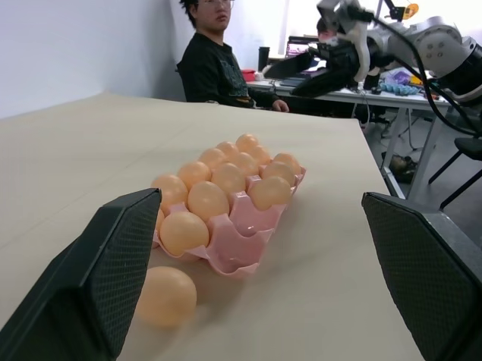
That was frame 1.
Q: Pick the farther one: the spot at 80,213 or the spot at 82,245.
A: the spot at 80,213
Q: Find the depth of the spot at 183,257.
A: 0.235 metres
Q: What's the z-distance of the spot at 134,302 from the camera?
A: 0.078 metres
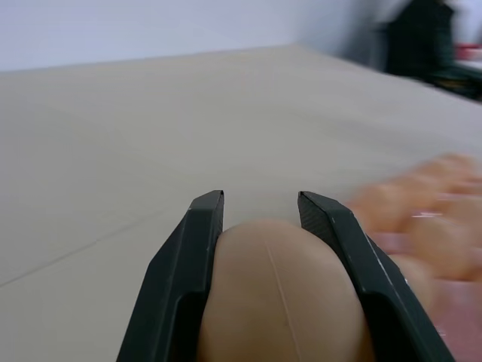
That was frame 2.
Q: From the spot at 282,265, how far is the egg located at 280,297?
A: 0.007 metres
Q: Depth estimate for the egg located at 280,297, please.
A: 0.058 metres
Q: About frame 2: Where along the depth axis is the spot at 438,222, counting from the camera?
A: 0.190 metres
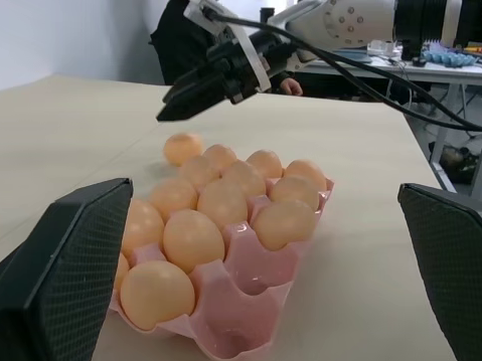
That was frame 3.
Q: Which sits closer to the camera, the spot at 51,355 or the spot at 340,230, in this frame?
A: the spot at 51,355
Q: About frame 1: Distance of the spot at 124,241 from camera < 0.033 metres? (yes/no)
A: no
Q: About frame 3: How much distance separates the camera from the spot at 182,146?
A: 0.444 metres
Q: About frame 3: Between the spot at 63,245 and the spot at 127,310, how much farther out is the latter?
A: 0.139 metres
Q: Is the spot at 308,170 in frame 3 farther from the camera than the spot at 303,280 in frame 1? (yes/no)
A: yes
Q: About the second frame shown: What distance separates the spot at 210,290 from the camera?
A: 0.061 metres
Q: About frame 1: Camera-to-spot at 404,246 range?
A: 0.077 metres
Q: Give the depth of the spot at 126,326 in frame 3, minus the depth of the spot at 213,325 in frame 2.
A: 0.190 metres
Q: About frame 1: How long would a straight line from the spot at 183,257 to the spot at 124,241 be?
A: 0.170 metres
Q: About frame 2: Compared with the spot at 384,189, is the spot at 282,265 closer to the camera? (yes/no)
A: yes
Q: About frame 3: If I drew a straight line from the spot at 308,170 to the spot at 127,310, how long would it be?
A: 0.197 metres
